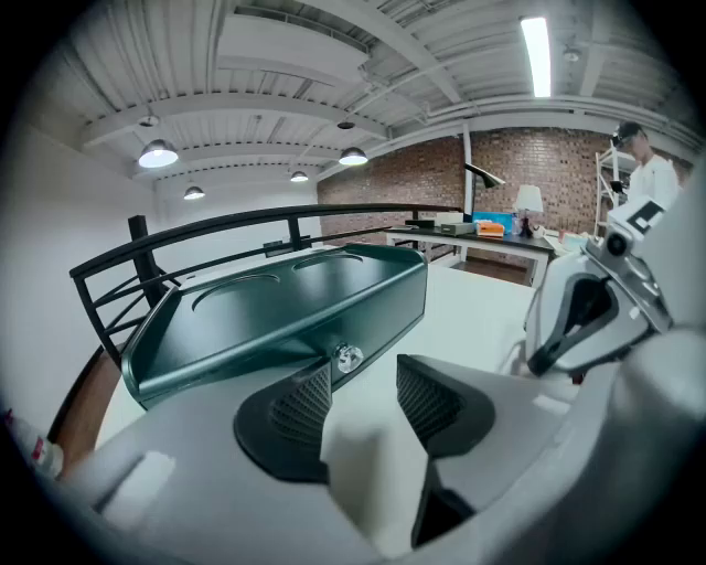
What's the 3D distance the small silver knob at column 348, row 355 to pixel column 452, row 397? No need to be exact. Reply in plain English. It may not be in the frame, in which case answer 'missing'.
I'd say 7 centimeters.
